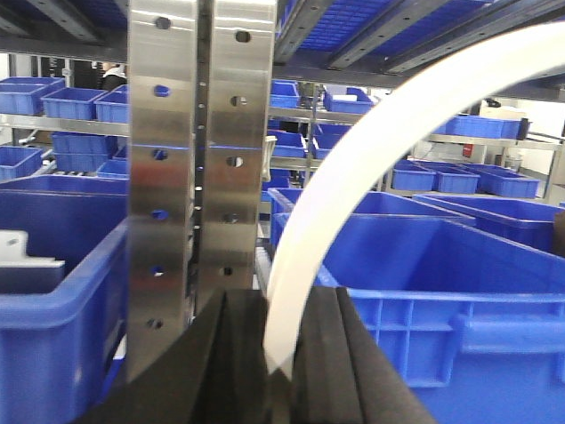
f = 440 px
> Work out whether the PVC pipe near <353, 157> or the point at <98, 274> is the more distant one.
the point at <98, 274>
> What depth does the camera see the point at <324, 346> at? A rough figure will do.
The point at <324, 346> sits about 89 millimetres away.
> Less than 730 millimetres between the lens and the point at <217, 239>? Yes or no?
Yes.
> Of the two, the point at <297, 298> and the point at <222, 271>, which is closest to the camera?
The point at <297, 298> is closest.
